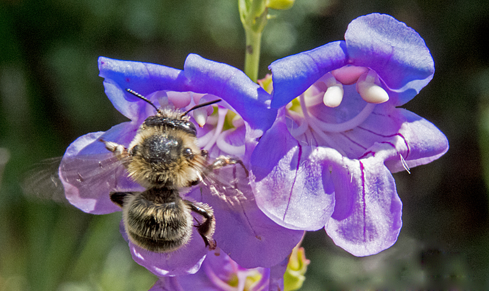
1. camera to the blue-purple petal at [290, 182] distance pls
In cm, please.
Its depth is about 6.2cm.
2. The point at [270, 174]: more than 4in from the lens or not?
no
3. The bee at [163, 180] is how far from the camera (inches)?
Somewhere near 2.5in.
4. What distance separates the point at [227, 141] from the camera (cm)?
Close to 7.0cm.
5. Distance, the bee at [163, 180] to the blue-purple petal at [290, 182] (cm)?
Estimated: 1.2cm.
